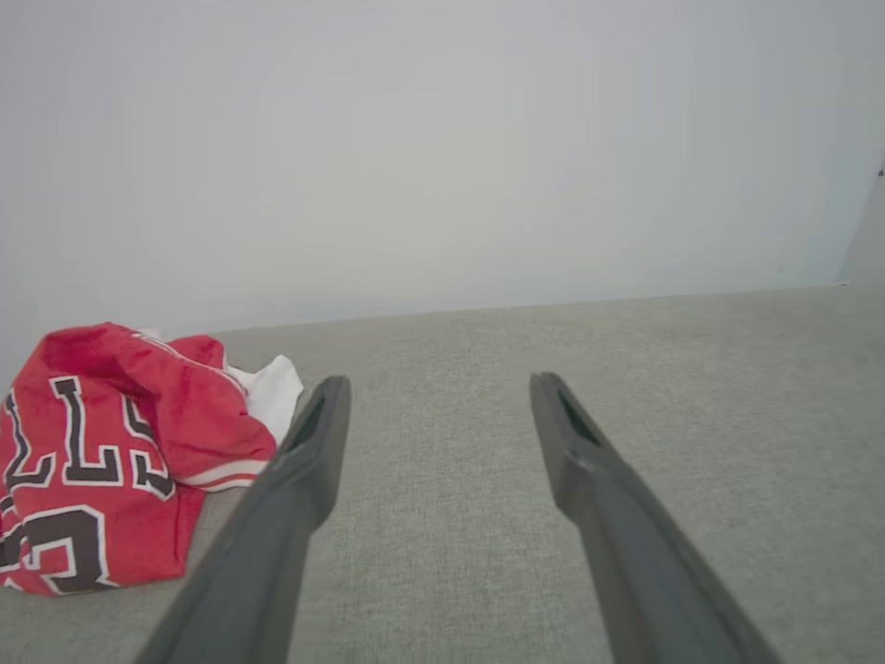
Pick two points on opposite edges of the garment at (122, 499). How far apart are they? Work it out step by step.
Physical size ≈ 12.9 cm
Opposite edges: (100, 588), (163, 340)
Apparent size = √((163 − 100)² + (588 − 340)²) = 256 px
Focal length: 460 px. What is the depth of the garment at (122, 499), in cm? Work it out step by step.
Depth = focal length × physical size ÷ apparent size = 460 × 12.9 ÷ 256 = 23.2 cm
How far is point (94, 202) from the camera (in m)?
0.535
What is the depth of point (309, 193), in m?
0.555
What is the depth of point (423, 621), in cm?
20.1
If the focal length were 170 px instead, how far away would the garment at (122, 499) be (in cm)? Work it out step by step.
Depth = focal length × physical size ÷ apparent size = 170 × 12.9 ÷ 256 = 8.6 cm
